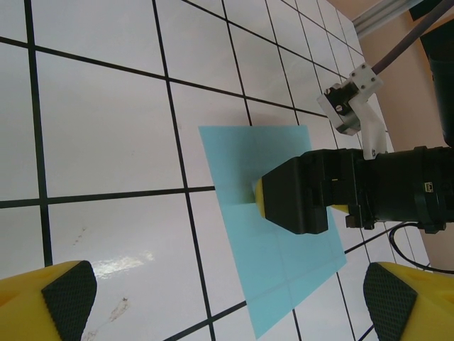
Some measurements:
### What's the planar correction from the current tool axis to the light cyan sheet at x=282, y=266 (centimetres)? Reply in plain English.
The sideways and vertical offset from the gripper's axis to the light cyan sheet at x=282, y=266 is 5.5 cm right and 13.6 cm down.

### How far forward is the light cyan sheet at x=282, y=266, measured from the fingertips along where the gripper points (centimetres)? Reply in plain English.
Around 14.0 cm to go.

